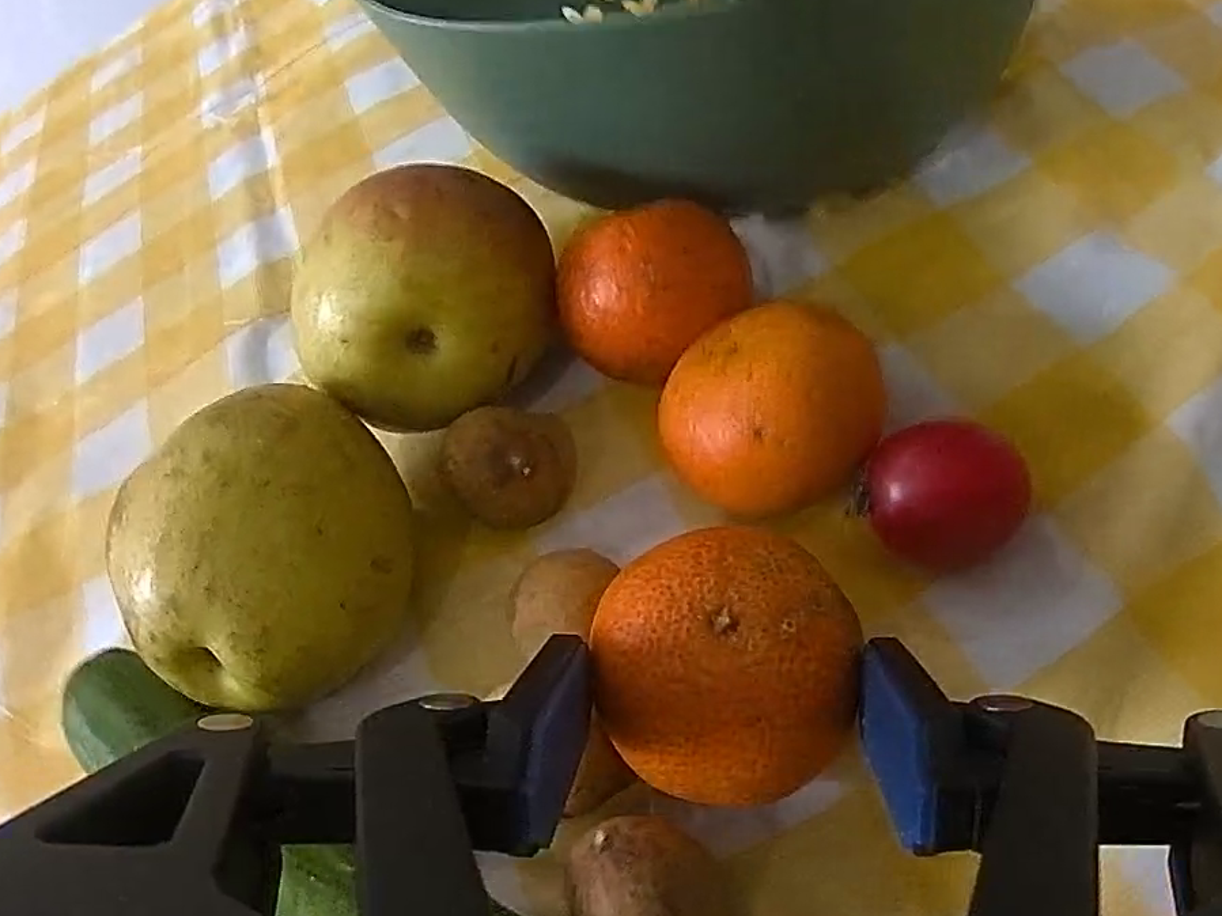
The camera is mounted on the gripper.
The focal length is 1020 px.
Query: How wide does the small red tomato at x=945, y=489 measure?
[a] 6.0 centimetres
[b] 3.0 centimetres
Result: [b] 3.0 centimetres
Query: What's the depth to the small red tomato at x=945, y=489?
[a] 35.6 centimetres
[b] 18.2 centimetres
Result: [b] 18.2 centimetres
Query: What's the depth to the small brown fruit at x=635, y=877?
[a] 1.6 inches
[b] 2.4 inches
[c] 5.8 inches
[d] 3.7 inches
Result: [c] 5.8 inches
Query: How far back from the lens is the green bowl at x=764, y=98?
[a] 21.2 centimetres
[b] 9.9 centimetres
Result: [a] 21.2 centimetres
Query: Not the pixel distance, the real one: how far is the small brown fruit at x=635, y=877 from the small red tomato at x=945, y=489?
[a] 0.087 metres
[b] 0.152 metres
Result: [a] 0.087 metres
